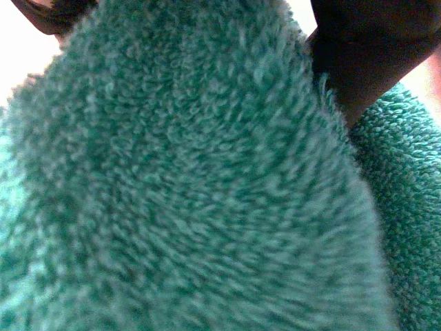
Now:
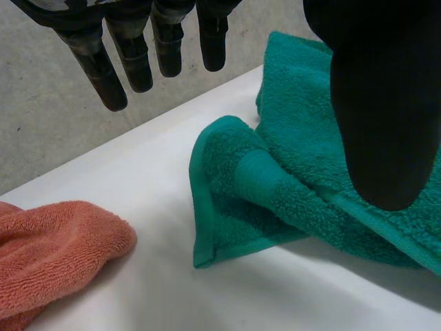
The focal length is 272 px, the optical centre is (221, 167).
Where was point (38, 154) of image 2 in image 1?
out of view
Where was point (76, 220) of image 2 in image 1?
out of view
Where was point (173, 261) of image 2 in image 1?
out of view
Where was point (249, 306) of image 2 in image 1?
out of view
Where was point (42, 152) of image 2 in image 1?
out of view
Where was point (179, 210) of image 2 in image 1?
out of view
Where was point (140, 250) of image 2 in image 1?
out of view
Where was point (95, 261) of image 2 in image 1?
out of view
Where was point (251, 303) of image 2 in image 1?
out of view
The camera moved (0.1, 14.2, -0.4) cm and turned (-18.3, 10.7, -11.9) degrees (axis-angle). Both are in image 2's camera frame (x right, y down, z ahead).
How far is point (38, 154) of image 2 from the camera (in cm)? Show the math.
Match in image 1: out of view, so can't triangulate
Depth ≈ 55.8 cm
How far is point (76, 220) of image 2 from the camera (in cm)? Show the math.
Match in image 1: out of view, so can't triangulate
Depth ≈ 23.9 cm
